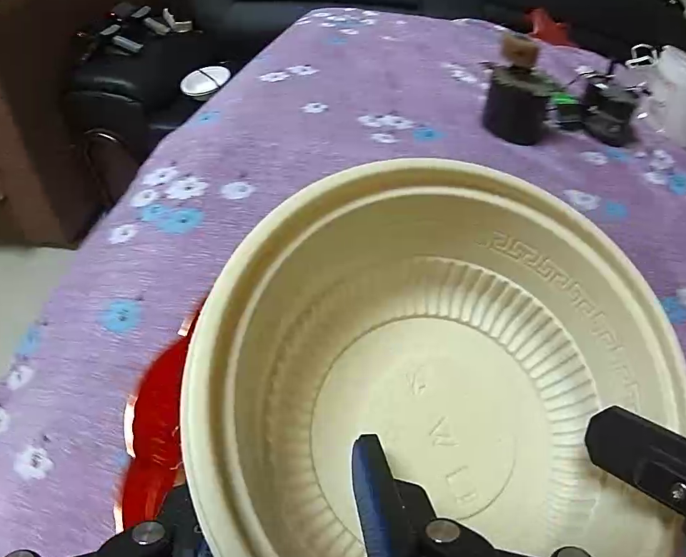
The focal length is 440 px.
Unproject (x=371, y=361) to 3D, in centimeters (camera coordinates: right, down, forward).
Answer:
(0.9, 2.6, 13.6)

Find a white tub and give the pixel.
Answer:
(682, 96)

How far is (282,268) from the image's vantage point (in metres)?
0.109

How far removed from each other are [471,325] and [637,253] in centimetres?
22.1

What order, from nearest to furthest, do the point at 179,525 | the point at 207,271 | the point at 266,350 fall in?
the point at 179,525 < the point at 266,350 < the point at 207,271

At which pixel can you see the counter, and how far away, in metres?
(371,88), 0.394 metres

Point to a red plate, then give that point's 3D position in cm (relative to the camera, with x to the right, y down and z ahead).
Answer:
[156, 410], at (-6.8, 4.7, 14.5)

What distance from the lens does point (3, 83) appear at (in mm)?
773

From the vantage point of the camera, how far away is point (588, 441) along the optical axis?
0.110 meters

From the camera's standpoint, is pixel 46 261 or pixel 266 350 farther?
pixel 46 261

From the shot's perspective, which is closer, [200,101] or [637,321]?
[637,321]

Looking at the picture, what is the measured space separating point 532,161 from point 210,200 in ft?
0.840

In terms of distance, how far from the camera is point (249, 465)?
0.087 m

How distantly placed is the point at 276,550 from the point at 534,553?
3.35 inches

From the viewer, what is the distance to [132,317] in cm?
21.1

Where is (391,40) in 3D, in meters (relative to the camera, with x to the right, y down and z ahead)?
(0.066, -0.301, 0.493)

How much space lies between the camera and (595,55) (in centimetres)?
53.3

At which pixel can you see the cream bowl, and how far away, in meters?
(442, 295), 0.146 meters

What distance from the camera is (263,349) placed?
4.25 inches

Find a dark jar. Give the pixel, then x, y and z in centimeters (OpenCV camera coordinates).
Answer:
[514, 106], at (14.5, -14.6, 33.0)

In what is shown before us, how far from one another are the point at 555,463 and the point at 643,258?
225 millimetres

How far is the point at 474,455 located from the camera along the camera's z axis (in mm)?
126
